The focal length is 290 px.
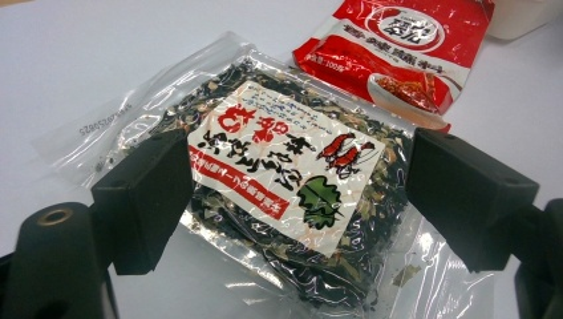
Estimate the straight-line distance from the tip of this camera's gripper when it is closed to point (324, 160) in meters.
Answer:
0.09

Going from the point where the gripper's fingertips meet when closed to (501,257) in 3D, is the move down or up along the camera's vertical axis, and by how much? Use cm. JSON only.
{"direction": "down", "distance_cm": 3.0}

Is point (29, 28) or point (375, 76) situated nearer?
point (375, 76)

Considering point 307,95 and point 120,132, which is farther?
point 307,95

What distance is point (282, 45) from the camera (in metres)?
0.29

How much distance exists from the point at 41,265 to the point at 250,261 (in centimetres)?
10.7

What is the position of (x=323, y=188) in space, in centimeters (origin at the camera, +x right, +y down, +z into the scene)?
(2.6, 1.7, 17.9)

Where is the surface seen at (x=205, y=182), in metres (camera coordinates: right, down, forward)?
(-0.046, 0.014, 0.174)

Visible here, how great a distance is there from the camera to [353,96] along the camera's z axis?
9.38 inches

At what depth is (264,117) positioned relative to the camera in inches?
8.32

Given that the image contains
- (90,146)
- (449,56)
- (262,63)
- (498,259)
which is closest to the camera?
(498,259)

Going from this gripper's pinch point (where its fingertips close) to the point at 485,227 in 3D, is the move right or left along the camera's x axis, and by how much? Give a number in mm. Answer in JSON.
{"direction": "right", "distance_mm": 48}

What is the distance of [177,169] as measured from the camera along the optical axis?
9.2 cm

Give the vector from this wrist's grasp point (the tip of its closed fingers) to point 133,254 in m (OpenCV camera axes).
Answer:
(-0.042, 0.028, -0.036)

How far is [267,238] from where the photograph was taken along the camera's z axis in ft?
0.51

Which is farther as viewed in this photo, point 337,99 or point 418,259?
point 337,99

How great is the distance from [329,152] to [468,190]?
0.398 feet

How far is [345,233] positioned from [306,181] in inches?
1.54

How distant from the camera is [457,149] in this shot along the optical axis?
0.282ft

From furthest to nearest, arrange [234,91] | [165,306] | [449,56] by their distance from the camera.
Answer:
[449,56] > [234,91] > [165,306]

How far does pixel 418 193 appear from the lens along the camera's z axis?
99 millimetres

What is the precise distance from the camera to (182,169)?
0.314 ft

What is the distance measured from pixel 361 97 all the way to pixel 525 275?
0.20m

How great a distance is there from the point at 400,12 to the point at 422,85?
14.3 centimetres

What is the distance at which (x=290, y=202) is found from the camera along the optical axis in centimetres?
17.0

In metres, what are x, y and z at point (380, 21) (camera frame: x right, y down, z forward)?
(0.114, -0.158, 0.330)

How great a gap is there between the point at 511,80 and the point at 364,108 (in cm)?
18.3
